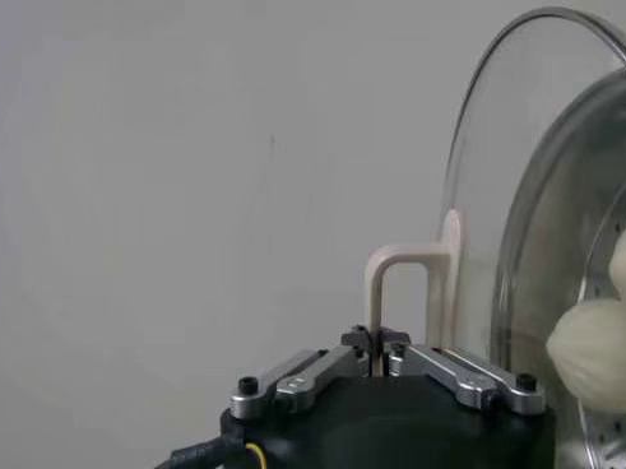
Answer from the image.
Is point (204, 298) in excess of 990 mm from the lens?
Nope

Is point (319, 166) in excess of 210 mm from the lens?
Yep

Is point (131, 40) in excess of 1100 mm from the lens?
Nope

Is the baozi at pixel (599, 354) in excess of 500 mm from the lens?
Nope

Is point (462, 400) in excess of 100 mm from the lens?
Yep

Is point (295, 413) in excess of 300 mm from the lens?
Nope

